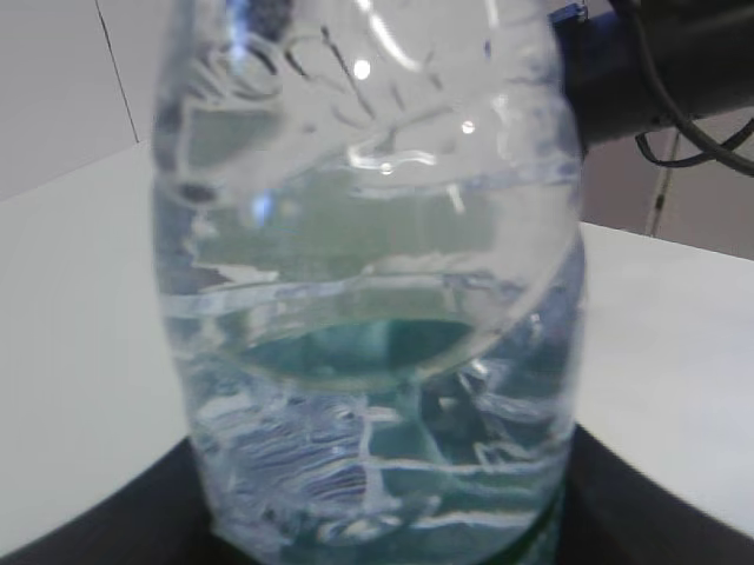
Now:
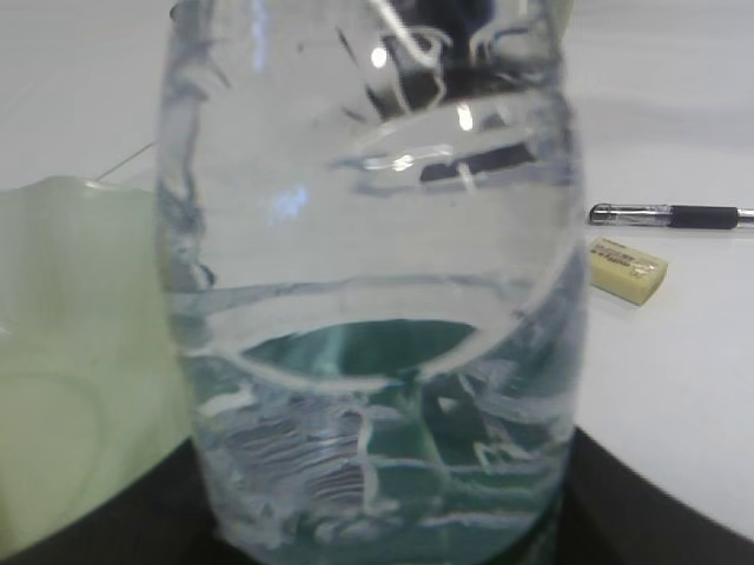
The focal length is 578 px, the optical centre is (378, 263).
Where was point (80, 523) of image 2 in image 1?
on the gripper
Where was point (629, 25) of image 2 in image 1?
[646, 336]
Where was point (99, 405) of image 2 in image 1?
out of view
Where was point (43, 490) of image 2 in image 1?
out of view
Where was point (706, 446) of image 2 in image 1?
out of view
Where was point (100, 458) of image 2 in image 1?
out of view
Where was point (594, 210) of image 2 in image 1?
out of view
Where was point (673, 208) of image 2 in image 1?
out of view
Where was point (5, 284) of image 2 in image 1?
out of view
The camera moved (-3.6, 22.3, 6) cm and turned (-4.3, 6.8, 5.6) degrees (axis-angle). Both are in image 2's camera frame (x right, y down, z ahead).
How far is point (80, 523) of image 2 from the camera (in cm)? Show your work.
In image 1: it moves with the camera, so can't triangulate
Estimated depth ~ 6.9 cm
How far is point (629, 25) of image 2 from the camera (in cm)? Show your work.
In image 1: (646, 336)
Lens distortion: small
Without the rotation = (646, 336) rotated by (4.3, -6.8, -5.6) degrees = (569, 268)
Disparity in y = 268 - 25 = 243 px
Pixels from centre = 268 - 263 = 5 px
Depth = (focal length * move down - pixels from centre * move ahead) / disparity = (578 * 22.3 - 5 * 6) / 243 = (12889.4 - 30) / 243 = 12859.4 / 243 = 52.9 cm
